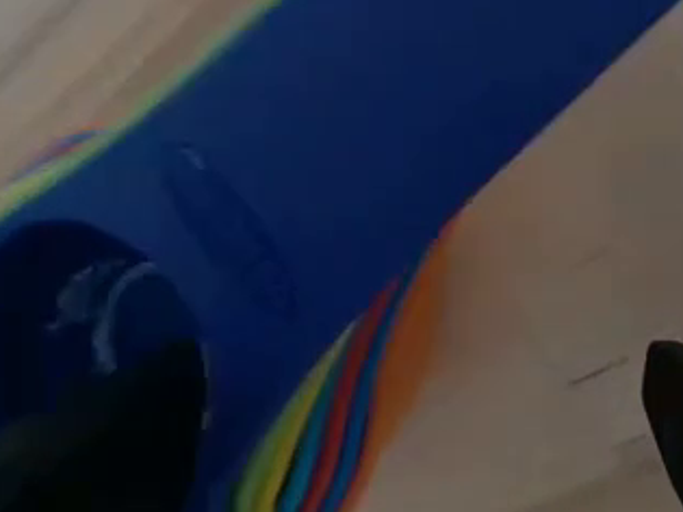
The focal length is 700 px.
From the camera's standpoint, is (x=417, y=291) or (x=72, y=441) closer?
(x=72, y=441)

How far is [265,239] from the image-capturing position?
0.093 metres

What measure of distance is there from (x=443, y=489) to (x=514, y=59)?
0.115m

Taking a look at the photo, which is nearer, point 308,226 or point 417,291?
point 308,226

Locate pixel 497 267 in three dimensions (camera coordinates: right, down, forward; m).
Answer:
(0.034, 0.003, 0.152)

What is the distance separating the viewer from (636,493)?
150 millimetres

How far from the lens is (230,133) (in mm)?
91

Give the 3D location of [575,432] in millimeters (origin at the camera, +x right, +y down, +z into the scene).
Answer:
(52, 39, 153)

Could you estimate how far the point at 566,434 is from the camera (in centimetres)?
15.4

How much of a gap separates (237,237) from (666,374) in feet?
0.210

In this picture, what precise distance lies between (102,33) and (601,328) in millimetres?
140

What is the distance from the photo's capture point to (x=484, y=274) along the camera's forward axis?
6.04 inches

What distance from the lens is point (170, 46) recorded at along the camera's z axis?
0.173 metres

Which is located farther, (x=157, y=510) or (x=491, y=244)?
(x=491, y=244)

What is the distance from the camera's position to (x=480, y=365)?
0.520 feet

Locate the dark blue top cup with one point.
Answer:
(57,300)

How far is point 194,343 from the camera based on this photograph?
10.3 cm

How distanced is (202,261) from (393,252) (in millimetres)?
25
